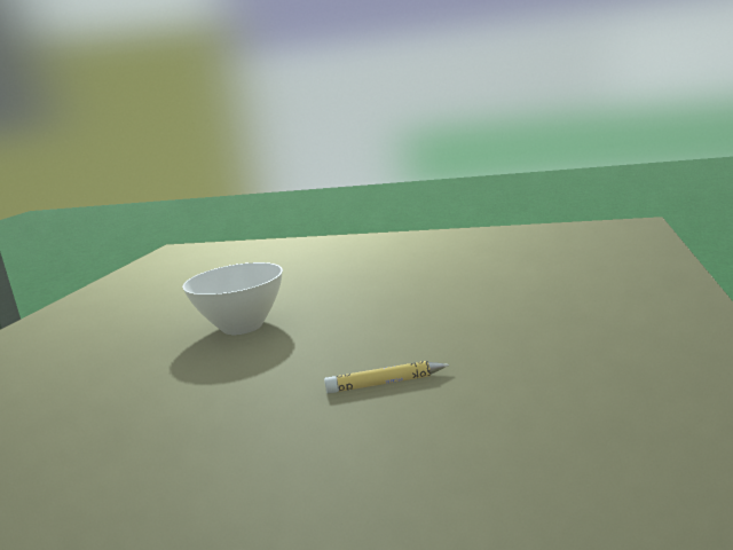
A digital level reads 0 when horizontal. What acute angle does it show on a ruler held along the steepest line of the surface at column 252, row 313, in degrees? 59
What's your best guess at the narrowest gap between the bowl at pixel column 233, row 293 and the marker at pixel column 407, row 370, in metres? 0.150
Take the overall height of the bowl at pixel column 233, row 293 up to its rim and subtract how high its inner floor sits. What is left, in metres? 0.049
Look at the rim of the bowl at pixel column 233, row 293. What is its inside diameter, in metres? 0.102
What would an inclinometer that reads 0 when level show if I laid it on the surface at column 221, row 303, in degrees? 71
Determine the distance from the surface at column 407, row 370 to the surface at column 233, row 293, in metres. 0.204
